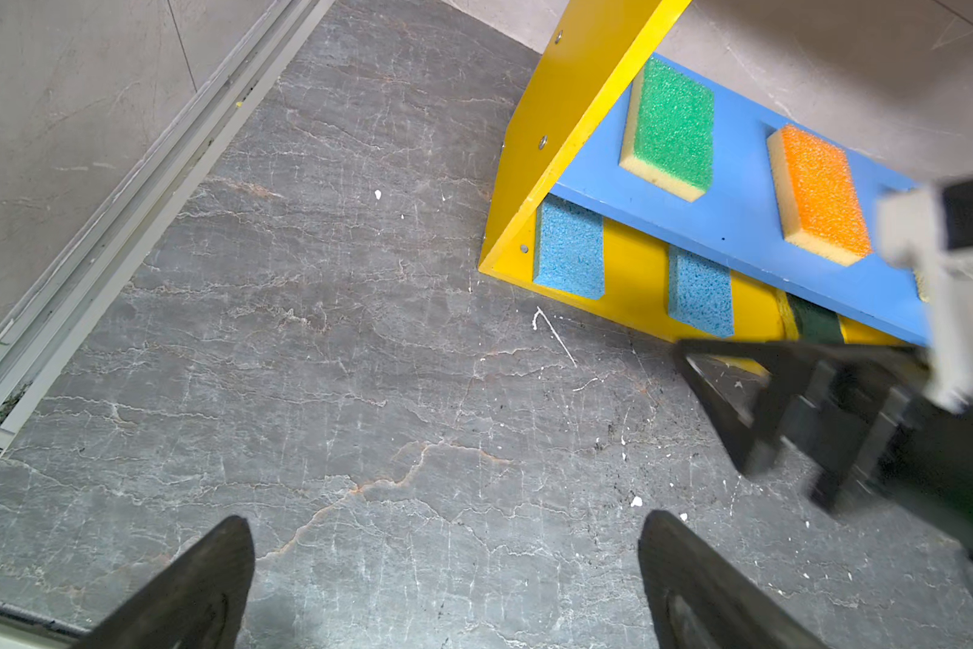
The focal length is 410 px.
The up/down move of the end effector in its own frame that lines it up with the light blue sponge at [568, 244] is 4.8 centimetres down.
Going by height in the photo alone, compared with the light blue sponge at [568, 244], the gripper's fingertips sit lower.
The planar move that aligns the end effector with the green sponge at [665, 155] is 17.2 centimetres right and 4.7 centimetres up.
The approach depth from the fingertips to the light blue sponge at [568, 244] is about 35.5 centimetres.
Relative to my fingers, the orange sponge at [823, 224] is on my right.
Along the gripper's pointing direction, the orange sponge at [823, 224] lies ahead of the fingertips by 26.9 centimetres.
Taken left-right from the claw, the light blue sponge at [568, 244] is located 13.3 centimetres right.
